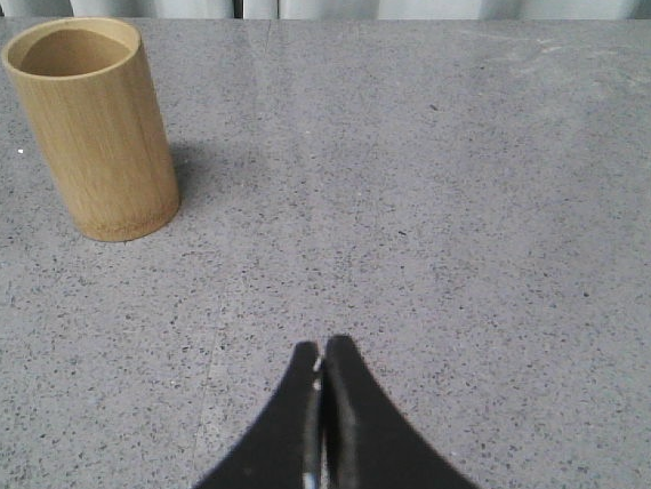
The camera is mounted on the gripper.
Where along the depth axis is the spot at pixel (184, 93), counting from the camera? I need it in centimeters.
53.9
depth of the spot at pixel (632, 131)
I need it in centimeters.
49.9
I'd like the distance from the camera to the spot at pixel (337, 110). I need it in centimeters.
52.3
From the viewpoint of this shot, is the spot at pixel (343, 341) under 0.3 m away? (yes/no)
Yes.
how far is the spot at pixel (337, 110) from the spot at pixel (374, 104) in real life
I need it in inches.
1.4
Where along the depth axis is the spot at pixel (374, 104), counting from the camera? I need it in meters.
0.530
